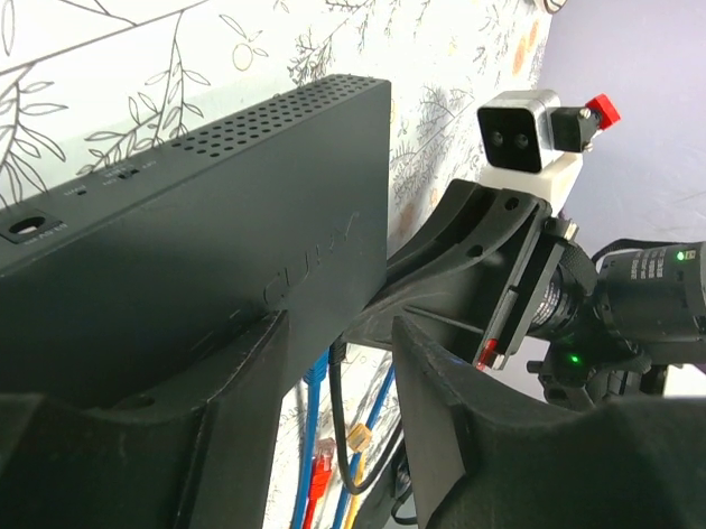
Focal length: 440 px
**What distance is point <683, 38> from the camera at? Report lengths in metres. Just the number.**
0.463

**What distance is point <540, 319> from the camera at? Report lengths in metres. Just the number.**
0.264

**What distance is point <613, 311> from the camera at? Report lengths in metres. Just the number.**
0.264

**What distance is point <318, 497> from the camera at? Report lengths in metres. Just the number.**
0.291

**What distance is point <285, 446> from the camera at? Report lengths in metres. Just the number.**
0.241

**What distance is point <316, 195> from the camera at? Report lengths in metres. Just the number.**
0.146

